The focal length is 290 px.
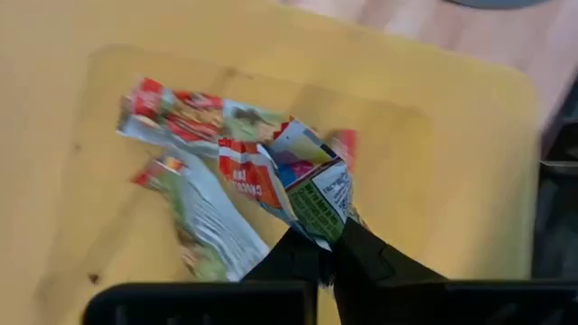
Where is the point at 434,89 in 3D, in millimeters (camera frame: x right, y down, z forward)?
(108, -57, 218)

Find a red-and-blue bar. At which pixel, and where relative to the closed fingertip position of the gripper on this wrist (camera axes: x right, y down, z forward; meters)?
(302,184), offset (-0.007, -0.014, -0.027)

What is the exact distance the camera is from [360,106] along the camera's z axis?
8.05 inches

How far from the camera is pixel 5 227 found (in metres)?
0.156

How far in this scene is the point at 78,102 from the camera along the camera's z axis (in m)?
0.164

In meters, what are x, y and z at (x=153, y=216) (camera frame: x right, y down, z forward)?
(-0.082, 0.030, 0.174)

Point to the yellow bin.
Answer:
(470,135)

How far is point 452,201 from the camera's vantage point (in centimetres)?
22.3

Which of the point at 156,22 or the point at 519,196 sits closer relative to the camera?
the point at 156,22

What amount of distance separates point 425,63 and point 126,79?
203 mm

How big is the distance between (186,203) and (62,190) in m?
0.069

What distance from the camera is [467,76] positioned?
0.225m

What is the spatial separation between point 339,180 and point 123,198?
0.142m

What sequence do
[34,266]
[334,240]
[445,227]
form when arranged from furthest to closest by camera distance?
[445,227], [34,266], [334,240]

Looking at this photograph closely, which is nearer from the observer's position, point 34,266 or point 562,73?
point 34,266

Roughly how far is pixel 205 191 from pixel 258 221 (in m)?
0.038

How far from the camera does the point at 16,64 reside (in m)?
0.157

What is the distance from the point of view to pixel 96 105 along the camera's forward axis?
166 millimetres

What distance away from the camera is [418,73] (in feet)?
0.705
